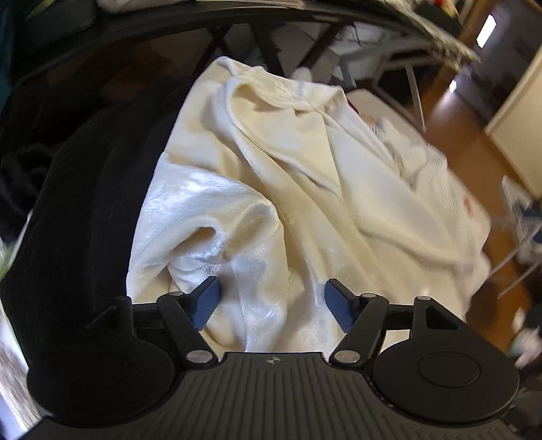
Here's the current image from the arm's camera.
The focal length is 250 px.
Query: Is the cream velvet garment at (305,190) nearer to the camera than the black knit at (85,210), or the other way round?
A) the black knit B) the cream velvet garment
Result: A
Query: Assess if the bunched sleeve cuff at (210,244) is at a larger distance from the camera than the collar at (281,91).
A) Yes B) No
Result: B
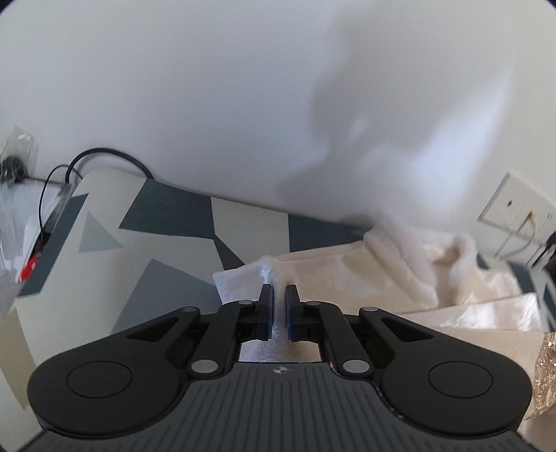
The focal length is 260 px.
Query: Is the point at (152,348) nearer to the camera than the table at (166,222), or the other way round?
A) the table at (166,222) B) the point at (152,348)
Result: B
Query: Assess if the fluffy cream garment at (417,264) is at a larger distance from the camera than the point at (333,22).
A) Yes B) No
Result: A
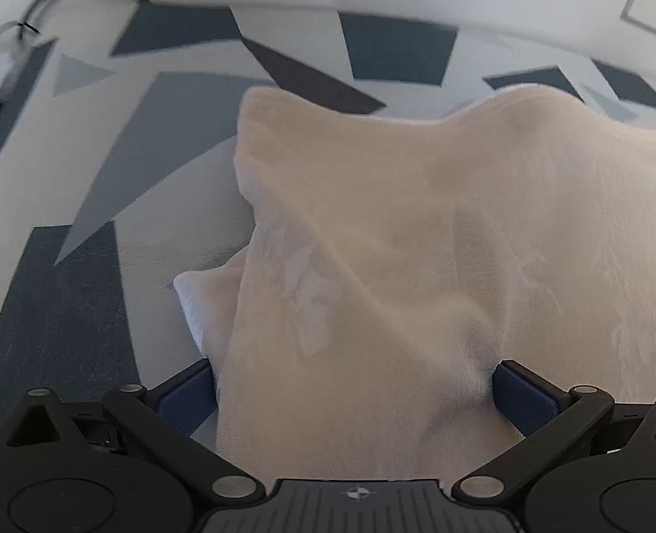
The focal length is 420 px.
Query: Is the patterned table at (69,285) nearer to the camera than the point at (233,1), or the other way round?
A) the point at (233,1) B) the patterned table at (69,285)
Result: B
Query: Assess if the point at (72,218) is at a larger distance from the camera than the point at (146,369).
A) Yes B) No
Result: A
